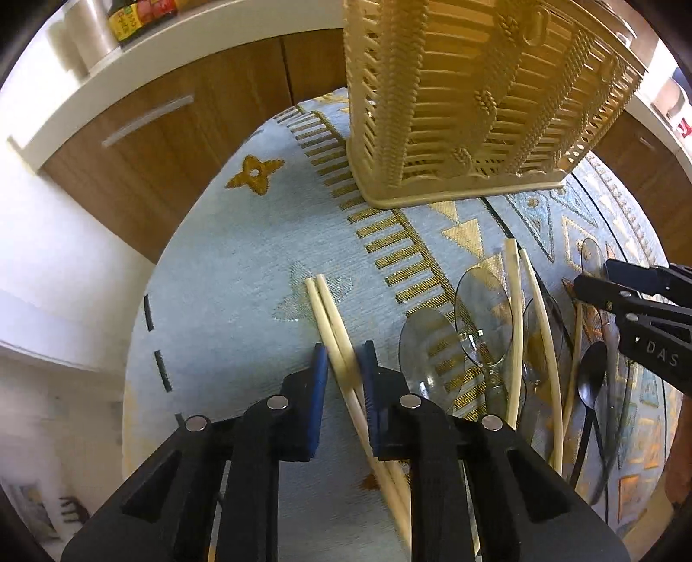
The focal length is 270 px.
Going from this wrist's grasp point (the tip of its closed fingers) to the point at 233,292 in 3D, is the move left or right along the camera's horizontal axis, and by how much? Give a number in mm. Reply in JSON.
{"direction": "left", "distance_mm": 64}

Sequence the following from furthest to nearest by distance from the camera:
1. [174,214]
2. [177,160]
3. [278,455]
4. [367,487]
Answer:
1. [174,214]
2. [177,160]
3. [367,487]
4. [278,455]

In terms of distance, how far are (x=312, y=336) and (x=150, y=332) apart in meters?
0.109

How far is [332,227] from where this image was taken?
0.153 metres

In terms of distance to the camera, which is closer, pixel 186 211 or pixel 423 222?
pixel 423 222

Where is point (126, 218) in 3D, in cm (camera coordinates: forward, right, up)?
(34.0, -39.0, 12.2)

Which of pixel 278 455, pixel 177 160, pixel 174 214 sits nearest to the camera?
pixel 278 455

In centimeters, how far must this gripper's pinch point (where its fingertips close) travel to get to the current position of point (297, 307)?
3.6

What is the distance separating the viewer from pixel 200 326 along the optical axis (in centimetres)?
13.7

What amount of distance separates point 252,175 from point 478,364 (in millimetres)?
187

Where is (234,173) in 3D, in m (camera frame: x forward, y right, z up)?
(0.170, -0.081, 0.083)

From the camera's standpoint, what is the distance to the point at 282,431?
6.8 centimetres

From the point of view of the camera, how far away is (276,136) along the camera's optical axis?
0.595 feet

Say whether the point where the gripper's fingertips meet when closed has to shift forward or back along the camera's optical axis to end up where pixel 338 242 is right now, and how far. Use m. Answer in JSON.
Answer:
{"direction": "forward", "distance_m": 0.019}

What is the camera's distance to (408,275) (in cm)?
14.2

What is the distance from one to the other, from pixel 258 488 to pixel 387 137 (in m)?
0.132

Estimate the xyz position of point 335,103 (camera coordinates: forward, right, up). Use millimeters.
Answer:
(199, -9, 166)

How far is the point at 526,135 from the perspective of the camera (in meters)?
0.103

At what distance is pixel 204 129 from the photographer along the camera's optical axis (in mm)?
244

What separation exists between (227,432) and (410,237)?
13.2 centimetres

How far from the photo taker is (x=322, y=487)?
0.108 m

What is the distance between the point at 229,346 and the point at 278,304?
0.036 metres

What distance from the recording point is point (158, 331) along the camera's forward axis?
136 millimetres

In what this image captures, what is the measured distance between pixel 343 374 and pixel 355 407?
18 millimetres

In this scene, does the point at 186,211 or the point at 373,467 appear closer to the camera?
the point at 373,467

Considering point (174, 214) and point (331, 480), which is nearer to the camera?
point (331, 480)

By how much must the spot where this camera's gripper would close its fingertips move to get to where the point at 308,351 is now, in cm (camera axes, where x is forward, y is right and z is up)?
(0.1, -1.9, 0.2)
